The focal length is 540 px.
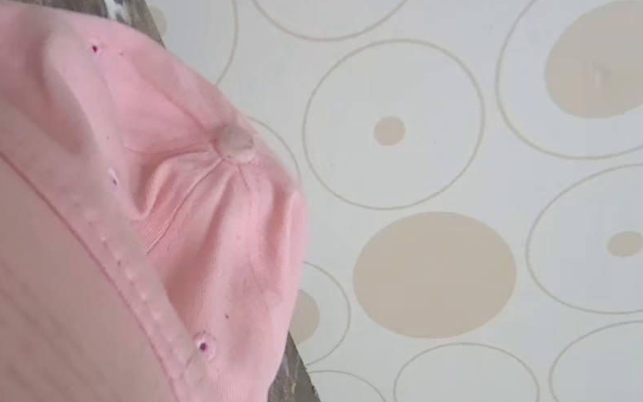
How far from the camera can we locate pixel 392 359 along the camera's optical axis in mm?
452

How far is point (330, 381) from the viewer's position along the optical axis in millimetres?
464

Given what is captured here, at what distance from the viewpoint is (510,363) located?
0.443 metres

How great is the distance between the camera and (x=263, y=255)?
0.192m

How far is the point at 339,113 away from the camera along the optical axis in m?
0.355

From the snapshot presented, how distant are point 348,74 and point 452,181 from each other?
9.3 cm

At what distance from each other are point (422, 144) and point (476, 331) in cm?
14.8

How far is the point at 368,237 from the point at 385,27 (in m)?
0.134

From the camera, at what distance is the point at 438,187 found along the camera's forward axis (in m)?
0.377

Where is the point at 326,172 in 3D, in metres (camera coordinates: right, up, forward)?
(0.000, 0.017, 0.375)

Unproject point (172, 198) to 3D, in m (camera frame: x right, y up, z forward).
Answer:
(-0.049, 0.000, 0.173)

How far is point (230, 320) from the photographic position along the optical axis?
0.176m

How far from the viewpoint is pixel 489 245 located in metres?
0.395

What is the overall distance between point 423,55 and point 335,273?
0.155 m

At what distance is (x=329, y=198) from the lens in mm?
384

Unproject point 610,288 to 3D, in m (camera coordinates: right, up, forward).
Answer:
(0.179, -0.056, 0.404)

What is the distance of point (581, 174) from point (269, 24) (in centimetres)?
20.0

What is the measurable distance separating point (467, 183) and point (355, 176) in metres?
0.068
